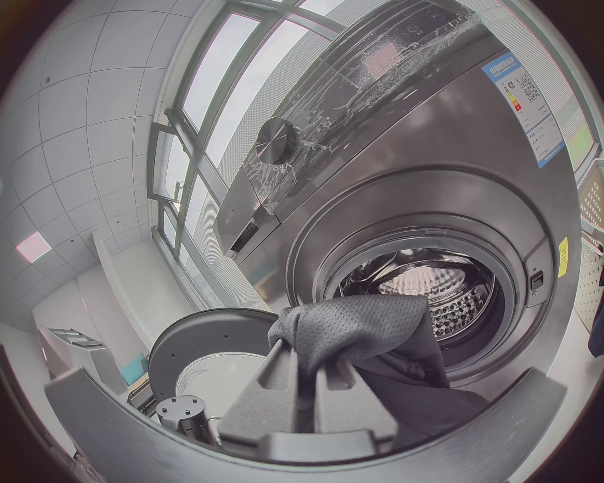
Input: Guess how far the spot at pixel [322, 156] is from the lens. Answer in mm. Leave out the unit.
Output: 167
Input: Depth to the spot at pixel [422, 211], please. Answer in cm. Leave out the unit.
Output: 14.8
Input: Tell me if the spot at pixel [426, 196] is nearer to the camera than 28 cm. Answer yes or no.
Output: yes
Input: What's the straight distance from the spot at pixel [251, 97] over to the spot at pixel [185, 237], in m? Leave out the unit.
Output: 2.388
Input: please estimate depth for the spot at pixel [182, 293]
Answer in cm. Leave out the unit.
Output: 300.7
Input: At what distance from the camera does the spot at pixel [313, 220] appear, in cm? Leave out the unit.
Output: 21.8
